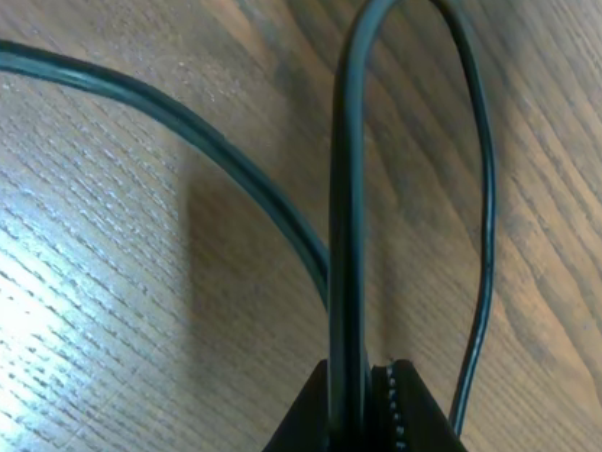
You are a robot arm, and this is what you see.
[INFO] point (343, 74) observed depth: 0.147 meters
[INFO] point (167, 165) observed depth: 0.141 meters
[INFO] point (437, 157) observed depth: 0.163 meters
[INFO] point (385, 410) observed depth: 0.075 meters
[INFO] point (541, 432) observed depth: 0.191 meters
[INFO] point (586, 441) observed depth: 0.199 meters
